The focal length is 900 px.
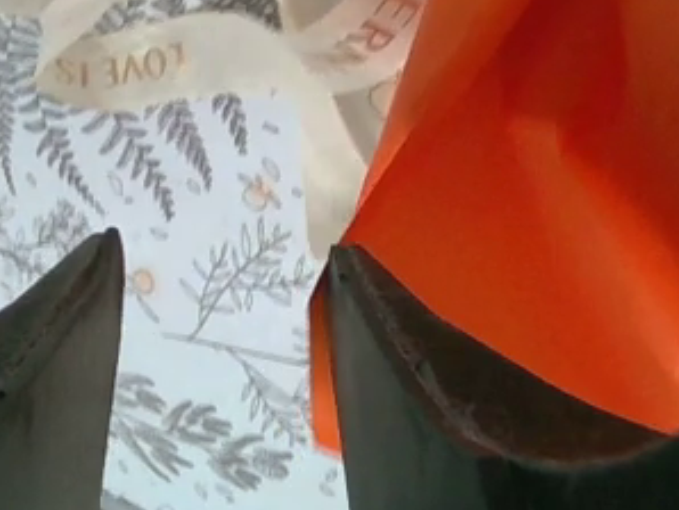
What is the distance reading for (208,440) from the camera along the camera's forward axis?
299 mm

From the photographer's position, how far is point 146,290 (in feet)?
0.960

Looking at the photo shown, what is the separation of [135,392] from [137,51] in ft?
0.388

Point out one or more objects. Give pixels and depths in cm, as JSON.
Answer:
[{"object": "ribbon", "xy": [183, 37], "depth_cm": 25.5}]

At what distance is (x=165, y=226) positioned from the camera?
280 millimetres

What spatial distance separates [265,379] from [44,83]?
4.78 inches

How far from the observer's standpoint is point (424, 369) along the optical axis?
95mm

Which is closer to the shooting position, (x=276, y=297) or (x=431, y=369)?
(x=431, y=369)

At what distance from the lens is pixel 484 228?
182 mm

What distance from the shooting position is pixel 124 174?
28.2cm

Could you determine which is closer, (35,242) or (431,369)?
(431,369)

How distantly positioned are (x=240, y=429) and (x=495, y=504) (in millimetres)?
240

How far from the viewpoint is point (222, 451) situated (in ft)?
0.972

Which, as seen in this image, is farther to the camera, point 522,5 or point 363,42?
point 363,42

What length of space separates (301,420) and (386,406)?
18.7 cm

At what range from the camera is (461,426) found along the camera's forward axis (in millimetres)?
78

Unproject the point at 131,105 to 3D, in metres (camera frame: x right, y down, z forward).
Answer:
(-0.065, -0.046, 0.273)

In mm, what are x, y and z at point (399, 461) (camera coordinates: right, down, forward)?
(5, 19, 86)
